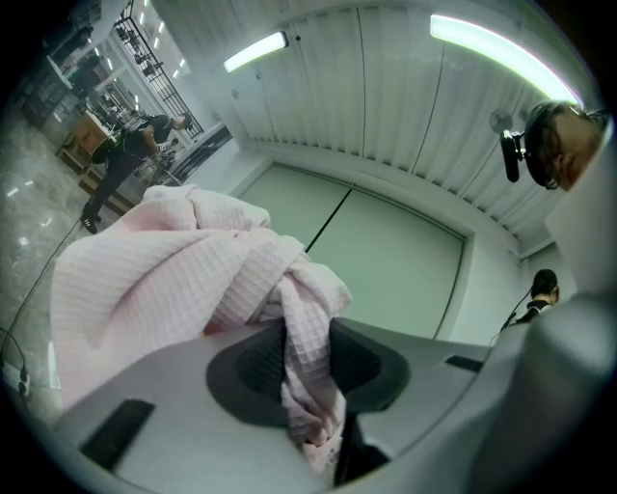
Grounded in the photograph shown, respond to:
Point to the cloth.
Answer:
[183, 281]

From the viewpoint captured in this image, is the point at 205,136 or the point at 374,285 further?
the point at 205,136

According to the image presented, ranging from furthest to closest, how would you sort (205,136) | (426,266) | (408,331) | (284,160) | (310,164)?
(205,136), (284,160), (310,164), (426,266), (408,331)

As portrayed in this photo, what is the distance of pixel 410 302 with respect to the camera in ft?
4.194

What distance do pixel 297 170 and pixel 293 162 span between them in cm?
17.0

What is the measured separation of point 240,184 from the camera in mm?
2357

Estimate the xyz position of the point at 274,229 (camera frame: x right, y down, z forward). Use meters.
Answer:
(-0.468, -0.251, 1.975)

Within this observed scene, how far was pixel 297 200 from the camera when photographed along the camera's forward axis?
6.923 ft

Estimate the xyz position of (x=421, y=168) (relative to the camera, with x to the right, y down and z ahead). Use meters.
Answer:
(1.410, -0.981, 1.407)

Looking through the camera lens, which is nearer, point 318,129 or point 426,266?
point 426,266

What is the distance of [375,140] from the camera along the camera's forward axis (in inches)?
58.64

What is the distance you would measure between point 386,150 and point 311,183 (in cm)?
116.7

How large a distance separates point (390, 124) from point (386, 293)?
186.6cm

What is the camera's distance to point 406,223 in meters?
1.617

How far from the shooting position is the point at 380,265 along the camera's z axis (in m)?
1.497

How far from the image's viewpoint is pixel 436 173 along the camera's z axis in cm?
132.0

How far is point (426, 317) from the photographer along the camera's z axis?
1.173 metres

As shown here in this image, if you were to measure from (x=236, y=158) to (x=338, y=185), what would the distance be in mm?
2398
